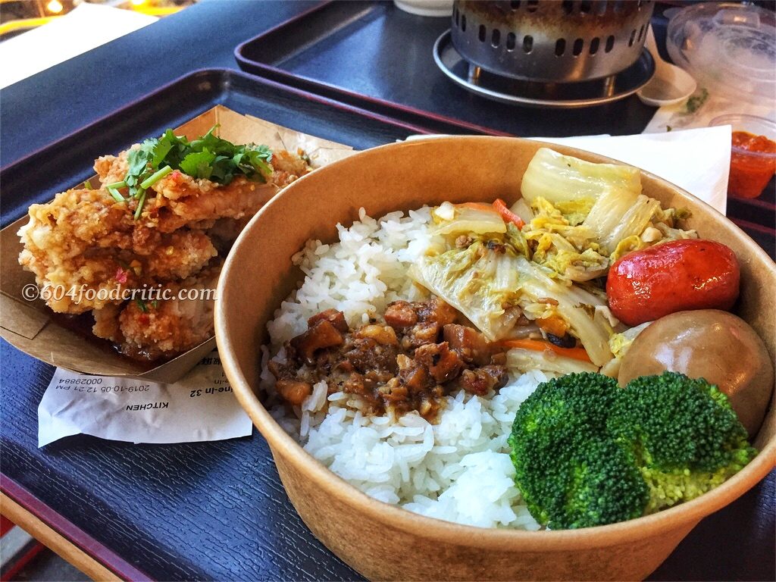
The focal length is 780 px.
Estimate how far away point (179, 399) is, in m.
0.30
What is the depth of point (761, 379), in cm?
24.3
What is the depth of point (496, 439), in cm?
26.2
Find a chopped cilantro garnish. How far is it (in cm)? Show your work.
Location: (195, 161)
Opposite edges: (129, 164), (270, 156)
Apparent span = √((270 − 129)² + (164 − 156)²) = 141 px
True span ≈ 6.0 cm
Depth = focal length × true span / apparent span = 780 × 6.0 / 141 = 33.2 cm
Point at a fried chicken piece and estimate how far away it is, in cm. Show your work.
Location: (204, 192)
Opposite edges: (102, 183), (311, 170)
Apparent span = √((311 − 102)² + (183 − 170)²) = 209 px
True span ≈ 8.8 cm
Depth = focal length × true span / apparent span = 780 × 8.8 / 209 = 32.8 cm
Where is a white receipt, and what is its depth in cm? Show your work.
Location: (142, 408)
Opposite edges: (38, 409), (239, 406)
Apparent span = √((239 − 38)² + (409 − 406)²) = 201 px
True span ≈ 7.7 cm
Depth = focal length × true span / apparent span = 780 × 7.7 / 201 = 29.9 cm
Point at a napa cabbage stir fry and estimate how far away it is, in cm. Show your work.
Location: (547, 260)
Opposite edges: (461, 311), (654, 199)
Apparent span = √((654 − 461)² + (311 − 199)²) = 223 px
True span ≈ 8.4 cm
Depth = focal length × true span / apparent span = 780 × 8.4 / 223 = 29.4 cm
